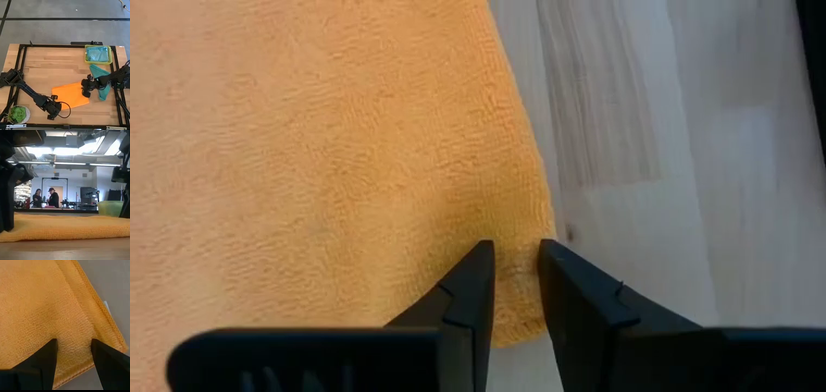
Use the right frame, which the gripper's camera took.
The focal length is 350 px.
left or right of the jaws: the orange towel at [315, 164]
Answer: left
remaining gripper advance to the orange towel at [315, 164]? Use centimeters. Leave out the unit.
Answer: 1.3
